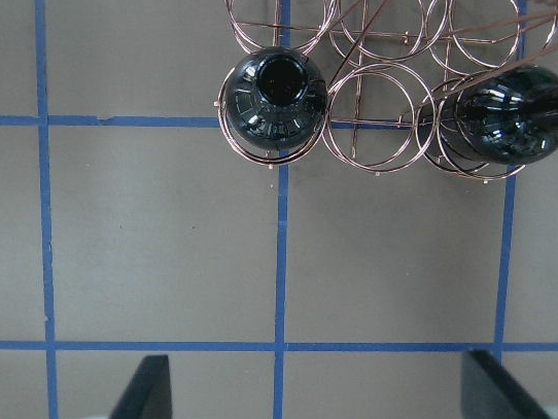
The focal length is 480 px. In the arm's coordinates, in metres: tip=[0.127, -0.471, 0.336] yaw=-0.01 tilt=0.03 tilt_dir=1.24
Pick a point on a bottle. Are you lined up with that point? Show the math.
Bottle: at (276, 93)
Spot straight below the gripper: (286, 222)
Gap right in the image ≈ -0.010 m
Gap up in the image ≈ 0.100 m
Image right, in the arm's axes = (cos(yaw), sin(yaw)) = (cos(-0.01), sin(-0.01)) = (1.000, -0.010)
Image up, in the arm's axes = (-sin(yaw), cos(yaw)) = (0.010, 1.000)
Move = gap right · image right + gap up · image up = -0.010 · (1.000, -0.010) + 0.100 · (0.010, 1.000) = (-0.009, 0.100) m
Goal = tip + move = (0.127, -0.471) + (-0.009, 0.100) = (0.118, -0.371) m
Length of the move = √((-0.009)² + 0.100²) = 0.100 m
Lined up (within 0.02 m)? 0.100 ≥ 0.02, so no
